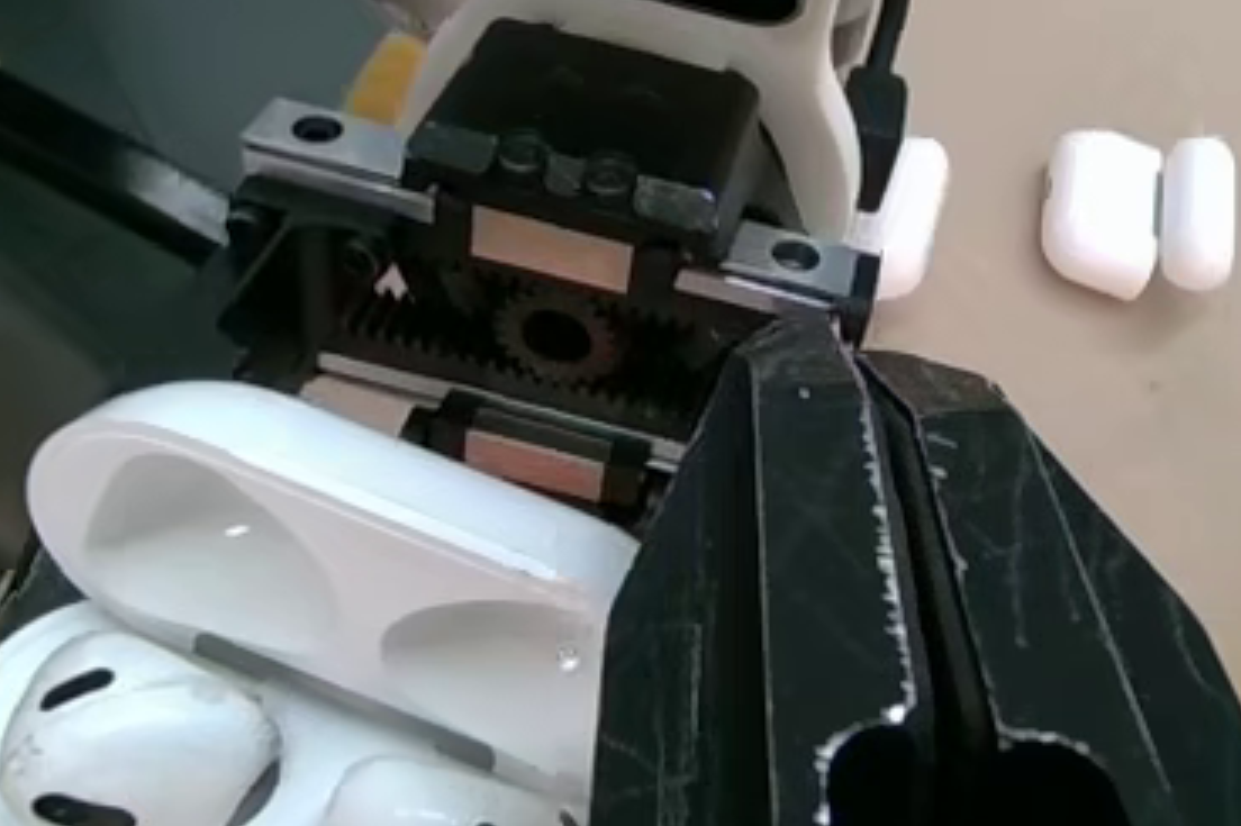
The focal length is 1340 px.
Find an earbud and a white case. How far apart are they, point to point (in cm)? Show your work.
Earbud: at (139, 753), depth ≈ 10.0 cm
White case: at (214, 510), depth ≈ 10.0 cm
Difference in the image plane ≈ 1.9 cm
Depth difference = 10.0 - 10.0 = 0.0 cm
Distance = sqrt(difference in the image plane^2 + depth difference^2) = sqrt(1.9^2 + 0.0^2) = 1.9 cm
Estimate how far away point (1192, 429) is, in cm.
37.0
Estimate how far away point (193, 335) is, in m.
0.148
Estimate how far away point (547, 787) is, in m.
0.108
